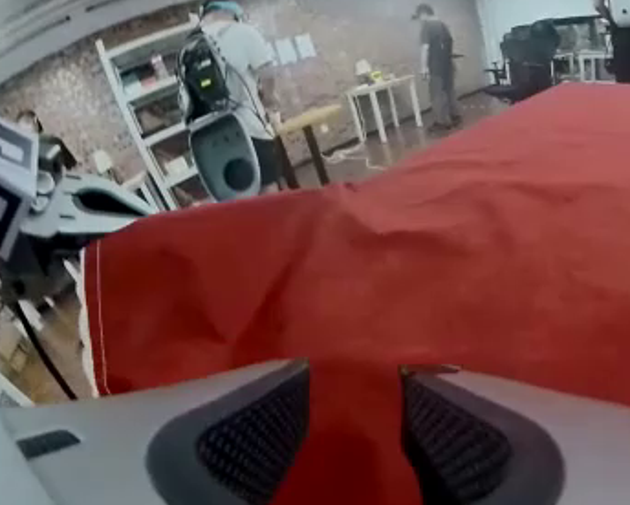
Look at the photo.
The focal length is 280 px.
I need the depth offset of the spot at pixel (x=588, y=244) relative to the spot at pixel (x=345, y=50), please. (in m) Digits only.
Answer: -3.06
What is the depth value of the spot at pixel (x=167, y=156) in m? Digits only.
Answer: 2.78
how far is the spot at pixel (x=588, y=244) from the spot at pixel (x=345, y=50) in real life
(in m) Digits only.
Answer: 4.13
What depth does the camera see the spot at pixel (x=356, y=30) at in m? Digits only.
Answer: 3.14
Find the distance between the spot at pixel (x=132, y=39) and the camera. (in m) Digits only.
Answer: 2.17
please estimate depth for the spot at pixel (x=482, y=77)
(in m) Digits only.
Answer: 4.53
